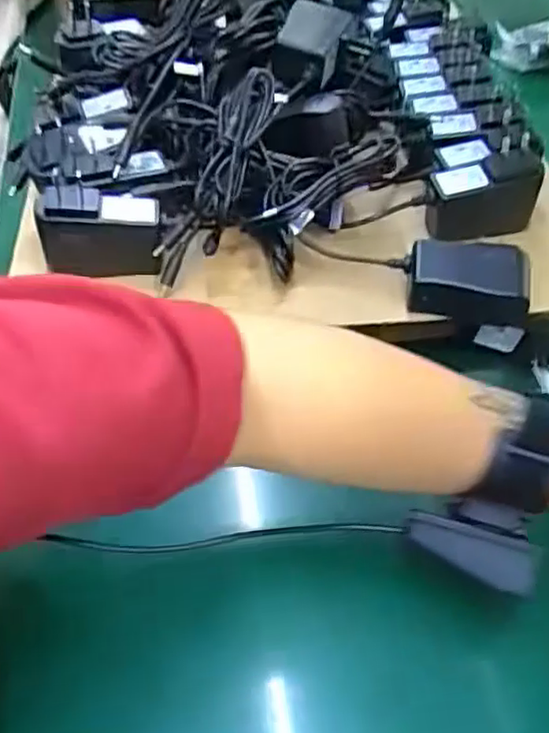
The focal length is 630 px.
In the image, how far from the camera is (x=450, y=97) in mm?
502

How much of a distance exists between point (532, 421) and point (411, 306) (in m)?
0.135

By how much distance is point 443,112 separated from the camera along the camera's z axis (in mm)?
500

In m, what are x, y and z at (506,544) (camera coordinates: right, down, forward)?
(0.113, 0.088, 0.291)

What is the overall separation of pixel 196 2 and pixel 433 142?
17.5cm

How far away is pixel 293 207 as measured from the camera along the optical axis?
42.3 cm

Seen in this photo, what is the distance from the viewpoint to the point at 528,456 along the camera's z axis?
277 mm

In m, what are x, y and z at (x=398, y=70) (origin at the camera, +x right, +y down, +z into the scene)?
(0.097, -0.215, 0.546)

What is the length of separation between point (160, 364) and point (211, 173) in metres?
0.201

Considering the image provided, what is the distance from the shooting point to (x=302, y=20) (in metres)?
0.497

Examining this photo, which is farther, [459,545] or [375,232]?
[375,232]

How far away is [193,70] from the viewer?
0.458 meters

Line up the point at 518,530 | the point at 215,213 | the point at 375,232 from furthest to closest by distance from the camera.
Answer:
the point at 375,232, the point at 215,213, the point at 518,530

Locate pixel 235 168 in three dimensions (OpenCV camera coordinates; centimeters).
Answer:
(-2.2, -11.1, 41.8)

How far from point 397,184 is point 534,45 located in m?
0.437

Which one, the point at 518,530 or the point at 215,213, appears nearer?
the point at 518,530

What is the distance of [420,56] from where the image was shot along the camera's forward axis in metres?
0.557

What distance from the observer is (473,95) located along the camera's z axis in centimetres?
49.4

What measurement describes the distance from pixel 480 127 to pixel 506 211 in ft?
0.232

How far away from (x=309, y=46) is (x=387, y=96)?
0.086 meters

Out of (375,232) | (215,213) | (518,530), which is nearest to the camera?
(518,530)

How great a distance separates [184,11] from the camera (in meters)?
0.461
